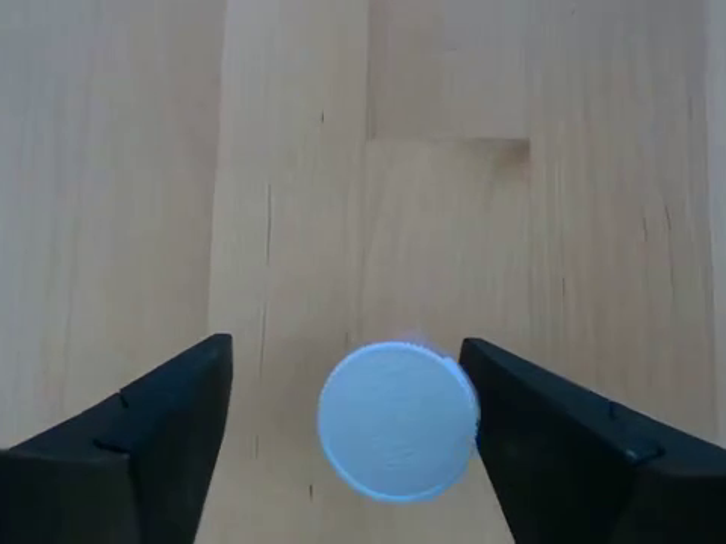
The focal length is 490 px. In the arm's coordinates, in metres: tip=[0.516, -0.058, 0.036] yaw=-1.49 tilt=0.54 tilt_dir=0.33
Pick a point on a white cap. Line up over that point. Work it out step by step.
White cap: at (398, 399)
Spot straight below the gripper: (349, 361)
Gap right in the image ≈ 0.010 m
Gap up in the image ≈ -0.007 m
Image right, in the arm's axes = (cos(yaw), sin(yaw)) = (cos(-1.49), sin(-1.49)) = (0.081, -0.997)
Image up, in the arm's axes = (-sin(yaw), cos(yaw)) = (0.997, 0.081)
Move = gap right × image right + gap up × image up = 0.010 × (0.081, -0.997) + (-0.007) × (0.997, 0.081) = (-0.006, -0.011) m
Goal = tip + move = (0.516, -0.058) + (-0.006, -0.011) = (0.510, -0.069) m
Distance to move = √((-0.006)² + (-0.011)²) = 0.013 m
Lined up already (within 0.02 m)? 0.013 < 0.02, so yes
